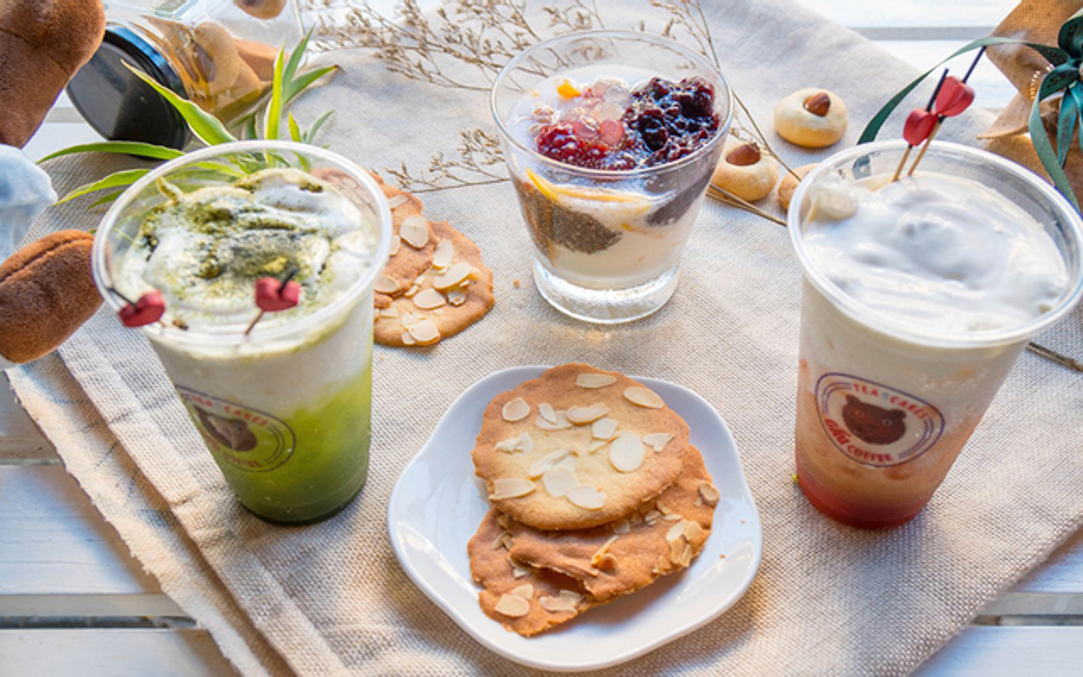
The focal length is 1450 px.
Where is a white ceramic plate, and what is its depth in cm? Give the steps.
Pixel: (604, 628)
Edge pixels: (388, 513), (757, 567)
Size in the image = sqrt((757 - 388)^2 + (567 - 513)^2) = 373 px
True size ≈ 13.0 cm
Distance from the camera = focal length * true size / size in the image = 1450 * 13.0 / 373 = 50.5 cm
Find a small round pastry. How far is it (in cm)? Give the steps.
Pixel: (811, 117)
Edge pixels: (775, 117), (846, 119)
Size in the image = sqrt((846 - 775)^2 + (119 - 117)^2) = 71 px
True size ≈ 3.3 cm
Distance from the camera = focal length * true size / size in the image = 1450 * 3.3 / 71 = 67.4 cm
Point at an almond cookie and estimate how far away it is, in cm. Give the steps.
Pixel: (577, 447)
Edge pixels: (474, 461), (687, 434)
Size in the image = sqrt((687 - 474)^2 + (461 - 434)^2) = 215 px
True size ≈ 7.8 cm
Distance from the camera = focal length * true size / size in the image = 1450 * 7.8 / 215 = 52.6 cm
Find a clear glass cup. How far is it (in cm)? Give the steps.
Pixel: (283, 357)
Edge pixels: (208, 148), (320, 517)
Size in the image = sqrt((320 - 208)^2 + (517 - 148)^2) = 386 px
True size ≈ 12.8 cm
Distance from the camera = focal length * true size / size in the image = 1450 * 12.8 / 386 = 48.1 cm
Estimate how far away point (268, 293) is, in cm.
43.2
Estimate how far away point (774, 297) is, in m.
0.614
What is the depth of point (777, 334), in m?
0.598
